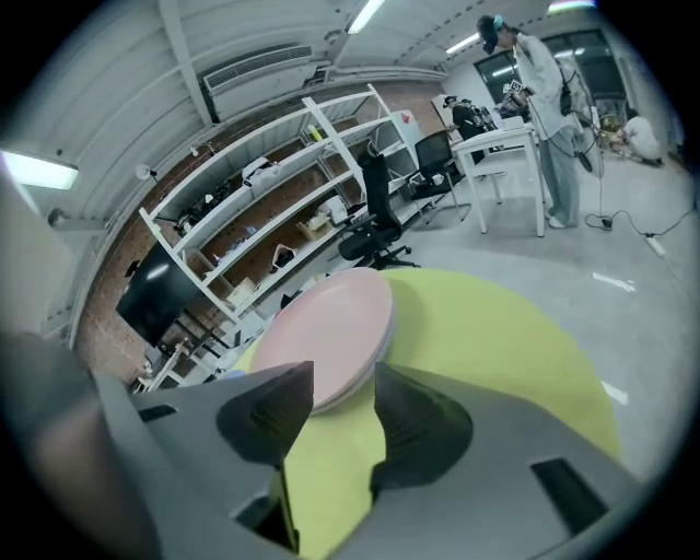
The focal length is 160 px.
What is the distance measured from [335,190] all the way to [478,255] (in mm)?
1940

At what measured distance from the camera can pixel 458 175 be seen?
144.1cm

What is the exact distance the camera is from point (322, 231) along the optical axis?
1.64m

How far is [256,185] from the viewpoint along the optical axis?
4.102ft

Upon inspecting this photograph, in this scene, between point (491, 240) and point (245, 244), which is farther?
point (245, 244)

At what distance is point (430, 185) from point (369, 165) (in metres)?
0.89

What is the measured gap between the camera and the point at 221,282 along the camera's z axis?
5.911 ft

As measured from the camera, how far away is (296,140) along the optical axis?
177.2cm

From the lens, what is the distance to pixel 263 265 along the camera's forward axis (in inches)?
79.57

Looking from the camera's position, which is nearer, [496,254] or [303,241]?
[496,254]

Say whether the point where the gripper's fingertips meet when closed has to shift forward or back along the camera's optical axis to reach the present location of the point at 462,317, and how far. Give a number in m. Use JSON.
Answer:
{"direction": "forward", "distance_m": 0.047}

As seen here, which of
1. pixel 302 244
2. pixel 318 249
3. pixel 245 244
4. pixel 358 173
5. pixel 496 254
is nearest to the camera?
pixel 496 254

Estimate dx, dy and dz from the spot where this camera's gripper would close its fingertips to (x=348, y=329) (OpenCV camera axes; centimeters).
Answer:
(1.0, 1.5, 13.2)

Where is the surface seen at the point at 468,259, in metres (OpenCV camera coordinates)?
(0.966, -0.187, 1.121)

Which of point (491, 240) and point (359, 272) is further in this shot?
point (491, 240)

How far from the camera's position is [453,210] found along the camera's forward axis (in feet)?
5.92

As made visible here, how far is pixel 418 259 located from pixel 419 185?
937 millimetres

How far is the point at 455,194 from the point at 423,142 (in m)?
1.03

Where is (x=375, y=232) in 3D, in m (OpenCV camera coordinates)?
(0.214, -0.370, 1.156)

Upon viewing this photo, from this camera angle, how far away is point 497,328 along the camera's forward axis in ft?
0.40

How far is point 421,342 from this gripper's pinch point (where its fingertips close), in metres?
0.10

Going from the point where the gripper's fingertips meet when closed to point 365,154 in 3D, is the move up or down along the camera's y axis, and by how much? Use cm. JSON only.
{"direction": "up", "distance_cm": 107.6}

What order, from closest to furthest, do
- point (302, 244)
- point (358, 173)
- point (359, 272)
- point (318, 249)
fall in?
point (359, 272)
point (358, 173)
point (302, 244)
point (318, 249)

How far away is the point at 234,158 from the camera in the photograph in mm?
1259

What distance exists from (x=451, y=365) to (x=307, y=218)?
7.456ft

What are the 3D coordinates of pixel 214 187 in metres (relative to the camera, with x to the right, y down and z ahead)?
(-1.547, -1.133, 1.482)

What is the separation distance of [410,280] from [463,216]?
197.6cm
